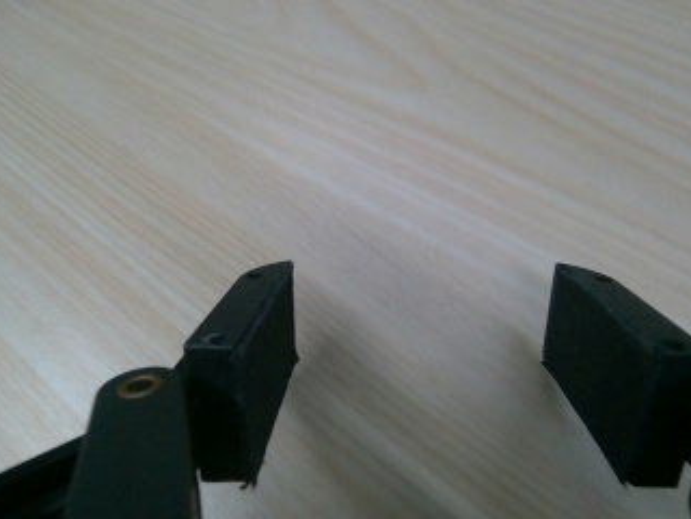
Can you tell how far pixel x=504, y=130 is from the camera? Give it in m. 0.142 m
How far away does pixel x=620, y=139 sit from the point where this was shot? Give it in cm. 13.8 cm
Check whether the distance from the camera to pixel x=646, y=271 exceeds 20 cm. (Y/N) N
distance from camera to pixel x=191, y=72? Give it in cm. 16.4 cm
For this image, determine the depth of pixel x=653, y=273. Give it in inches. 4.6 in
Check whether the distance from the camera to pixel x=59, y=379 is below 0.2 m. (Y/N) Y
